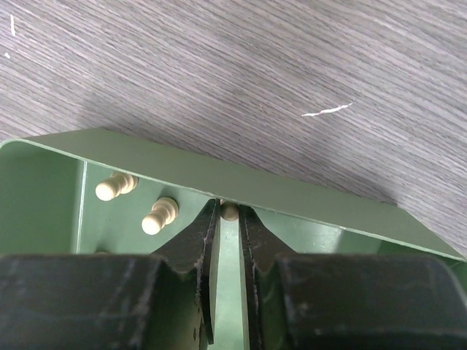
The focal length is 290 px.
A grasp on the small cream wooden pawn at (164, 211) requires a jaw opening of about 1.3 centimetres.
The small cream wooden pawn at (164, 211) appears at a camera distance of 16.4 centimetres.
